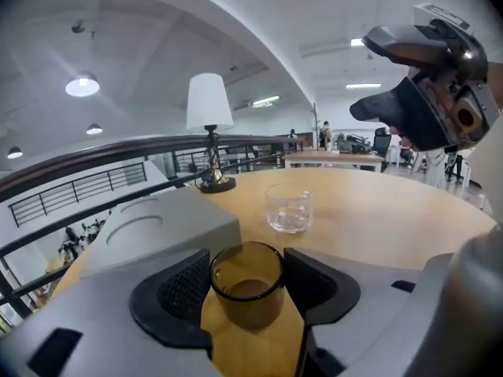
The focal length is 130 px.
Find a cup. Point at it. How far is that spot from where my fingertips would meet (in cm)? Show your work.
Where the fingertips would meet: at (253, 245), depth ≈ 11.0 cm
Cup: at (289, 201), depth ≈ 17.7 cm
Forward = object depth − fingertip depth = 17.7 − 11.0 = 6.7 cm
Right of the fingertips ≈ 5.2 cm
Down from the fingertips ≈ -2.9 cm
Straight-line distance = √(forward² + right² + down²) = √(6.7² + 5.2² + (-2.9)²) = 9.0 cm
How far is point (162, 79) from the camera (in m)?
3.215
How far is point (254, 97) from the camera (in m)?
5.434
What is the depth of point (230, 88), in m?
4.476
